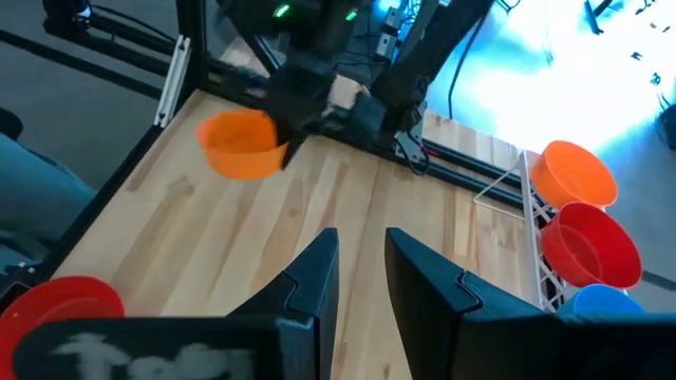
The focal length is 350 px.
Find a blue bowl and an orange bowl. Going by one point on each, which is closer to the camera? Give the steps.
Blue bowl: pixel (599, 299), depth ≈ 39.8 cm
Orange bowl: pixel (571, 177), depth ≈ 52.3 cm
Compare the depths: 39.8 < 52.3
Closer: blue bowl
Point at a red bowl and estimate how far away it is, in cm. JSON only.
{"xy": [589, 249], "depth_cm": 47.5}
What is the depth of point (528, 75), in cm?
283.6
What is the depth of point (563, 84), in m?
2.909
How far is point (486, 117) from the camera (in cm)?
233.8
